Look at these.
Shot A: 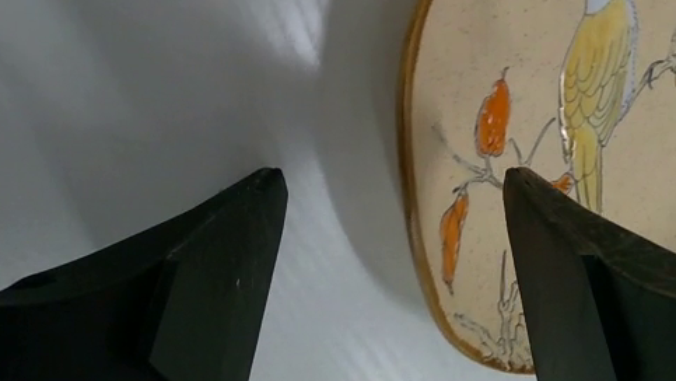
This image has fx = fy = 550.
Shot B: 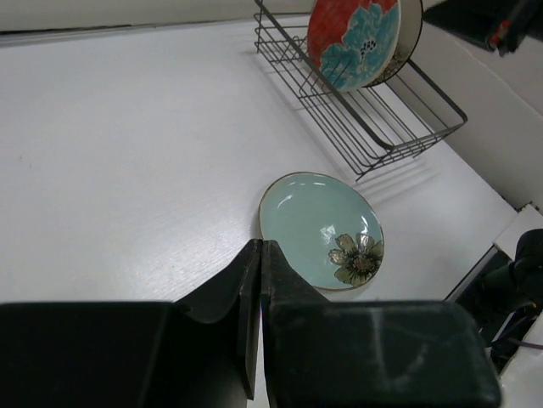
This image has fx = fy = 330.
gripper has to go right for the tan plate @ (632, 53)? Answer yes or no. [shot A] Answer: Yes
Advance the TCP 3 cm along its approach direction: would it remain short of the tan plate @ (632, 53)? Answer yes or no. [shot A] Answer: Yes
